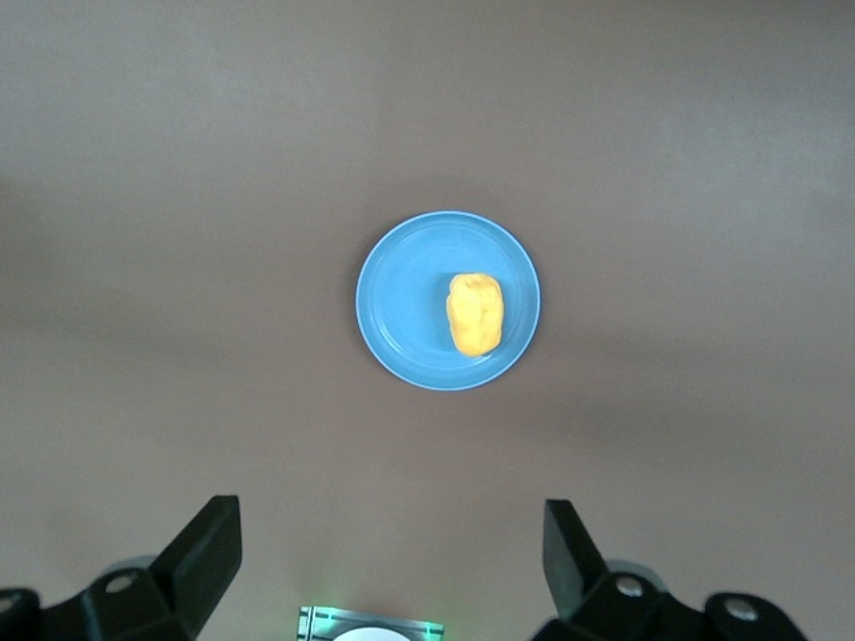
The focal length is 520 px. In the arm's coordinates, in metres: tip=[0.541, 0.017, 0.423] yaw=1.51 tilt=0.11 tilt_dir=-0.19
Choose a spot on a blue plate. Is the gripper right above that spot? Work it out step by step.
Blue plate: pixel (410, 267)
Where the gripper would land: (422, 290)
Error right in the picture ≈ -0.013 m
Error up in the picture ≈ 0.025 m
Picture right, in the arm's axes = (cos(yaw), sin(yaw)) = (cos(1.51), sin(1.51)) = (0.061, 0.998)
Picture up, in the arm's axes = (-sin(yaw), cos(yaw)) = (-0.998, 0.061)
Move = error right · picture right + error up · picture up = -0.013 · (0.061, 0.998) + 0.025 · (-0.998, 0.061) = (-0.026, -0.011) m
New position = tip + move = (0.541, 0.017) + (-0.026, -0.011) = (0.515, 0.006) m
Distance to move = √((-0.026)² + (-0.011)²) = 0.028 m
Lined up (within 0.02 m)? 0.028 ≥ 0.02, so no
